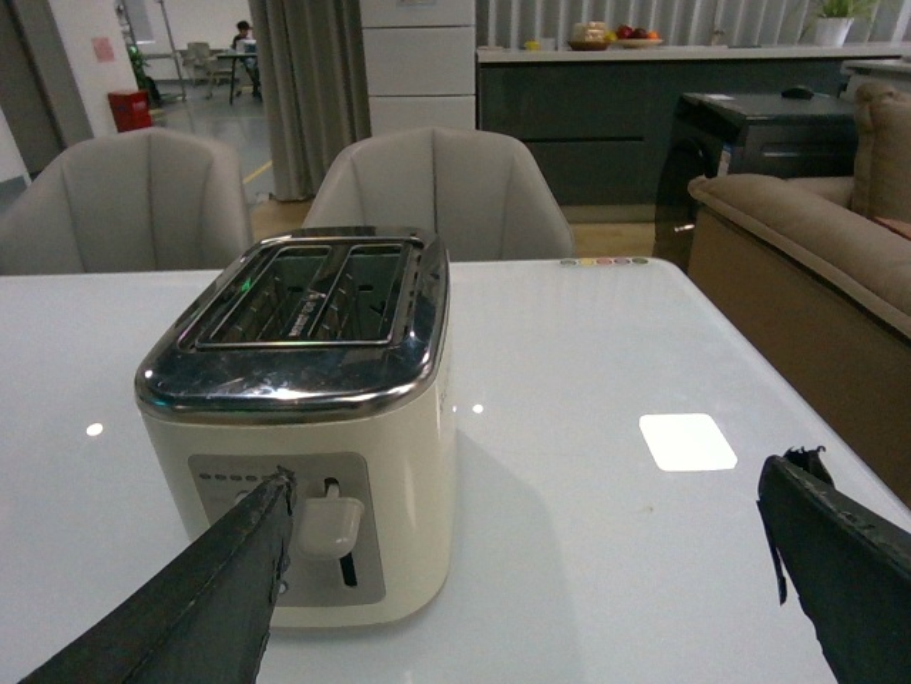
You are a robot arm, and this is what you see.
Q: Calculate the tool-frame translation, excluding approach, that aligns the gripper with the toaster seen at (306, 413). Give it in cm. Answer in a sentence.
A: To center the toaster seen at (306, 413) on the tool axis, the gripper moves 7.4cm left and 7.8cm down.
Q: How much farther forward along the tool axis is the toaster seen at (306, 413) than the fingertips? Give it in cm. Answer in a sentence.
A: The fingertips would come level with the toaster seen at (306, 413) after a forward move of 12.3cm.
